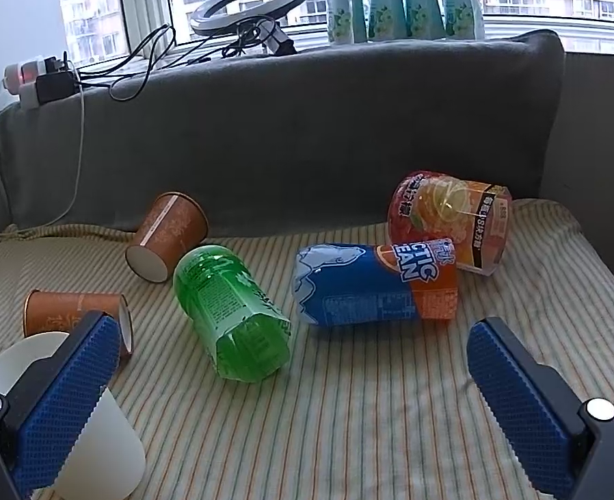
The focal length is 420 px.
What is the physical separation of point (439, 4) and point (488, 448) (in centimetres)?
62.0

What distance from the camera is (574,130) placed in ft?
1.462

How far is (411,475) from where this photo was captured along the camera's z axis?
218mm

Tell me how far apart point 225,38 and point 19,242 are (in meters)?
0.501

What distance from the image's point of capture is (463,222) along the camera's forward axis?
333 mm

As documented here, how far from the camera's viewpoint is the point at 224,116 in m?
0.492

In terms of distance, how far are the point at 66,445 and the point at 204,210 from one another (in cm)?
48.8

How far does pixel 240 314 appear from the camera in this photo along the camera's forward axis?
0.921 ft

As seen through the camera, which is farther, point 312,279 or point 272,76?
point 272,76

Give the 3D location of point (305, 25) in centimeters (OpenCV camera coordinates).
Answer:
(-0.1, -63.4, 108.0)

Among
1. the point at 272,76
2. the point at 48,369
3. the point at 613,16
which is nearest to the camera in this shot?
the point at 48,369

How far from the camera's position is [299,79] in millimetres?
465

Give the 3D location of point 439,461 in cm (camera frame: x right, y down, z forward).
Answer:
(7.9, 12.9, 22.2)

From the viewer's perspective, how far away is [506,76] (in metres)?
0.424

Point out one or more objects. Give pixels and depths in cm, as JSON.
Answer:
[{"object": "blue-and-orange bottle", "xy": [370, 286], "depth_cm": 31.0}, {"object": "striped cloth", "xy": [357, 485], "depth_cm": 21.8}, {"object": "orange package", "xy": [452, 221], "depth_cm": 33.9}, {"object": "green bottle", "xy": [237, 314], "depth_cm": 28.2}, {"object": "grey cushion", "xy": [288, 135], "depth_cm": 49.7}]

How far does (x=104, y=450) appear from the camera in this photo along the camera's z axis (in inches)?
7.68

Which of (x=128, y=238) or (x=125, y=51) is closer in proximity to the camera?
(x=128, y=238)

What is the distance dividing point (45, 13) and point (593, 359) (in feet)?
3.447
